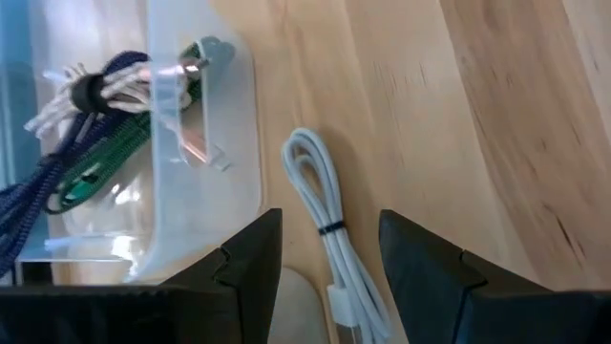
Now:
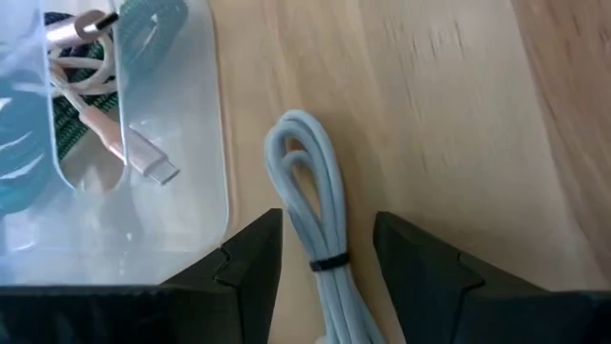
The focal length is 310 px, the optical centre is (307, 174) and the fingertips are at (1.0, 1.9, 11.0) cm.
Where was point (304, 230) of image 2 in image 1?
[313, 207]
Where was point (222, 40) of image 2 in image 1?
[259, 73]
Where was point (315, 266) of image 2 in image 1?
[322, 230]
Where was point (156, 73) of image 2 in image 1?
[209, 95]
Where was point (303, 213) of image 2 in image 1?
[311, 196]
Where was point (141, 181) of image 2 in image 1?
[207, 169]
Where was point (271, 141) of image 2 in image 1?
[286, 148]
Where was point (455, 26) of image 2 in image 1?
[421, 70]
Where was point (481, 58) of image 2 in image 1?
[438, 93]
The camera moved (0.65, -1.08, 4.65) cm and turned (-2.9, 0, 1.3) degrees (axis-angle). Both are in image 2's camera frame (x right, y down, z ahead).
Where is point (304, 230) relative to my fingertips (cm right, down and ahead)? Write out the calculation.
In image 1: (313, 207)
Lens distortion: small
Corrected for the turn = (313, 207) rotated by (2.9, 0, -1.3) degrees = (314, 191)
Shift in y = 191 − 230 = -39 px
Pixels from centre = 191 − 174 = 17 px
Depth = (focal length × move down − pixels from centre × move ahead) / shift = (310 × (-1.08) − 17 × 4.65) / (-39) = (-334.8 − 79.05) / (-39) = -413.85 / (-39) = 10.6 cm
Right of the camera = (x − centre x) × depth / focal length = (304 − 307) × 10.6 / 310 = -0.1 cm
Down from the camera = (y − centre y) × depth / focal length = (230 − 174) × 10.6 / 310 = 1.9 cm
Offset = (right, down, depth) − fingertips = (-0.1, 1.9, 10.6) − (1.0, 1.9, 11.0) = (-1.1, 0.0, -0.4) cm
Would the fingertips close on that exact spot? yes
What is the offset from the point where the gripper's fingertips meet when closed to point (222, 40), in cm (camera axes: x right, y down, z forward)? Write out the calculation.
In image 1: (259, 73)
Lens distortion: small
Corrected for the turn = (259, 73) rotated by (2.9, 0, -1.3) degrees = (256, 56)
Shift in x = 256 − 222 = 34 px
Pixels from centre = 256 − 307 = -51 px
Depth = (focal length × move right − pixels from centre × move ahead) / shift = (310 × 0.65 − (-51) × 4.65) / 34 = (201.5 − (-237.15)) / 34 = 438.65 / 34 = 12.9 cm
Right of the camera = (x − centre x) × depth / focal length = (222 − 307) × 12.9 / 310 = -3.5 cm
Down from the camera = (y − centre y) × depth / focal length = (40 − 174) × 12.9 / 310 = -5.6 cm
Offset = (right, down, depth) − fingertips = (-3.5, -5.6, 12.9) − (1.0, 1.9, 11.0) = (-4.5, -7.5, 1.9) cm
Would the fingertips close on that exact spot? no
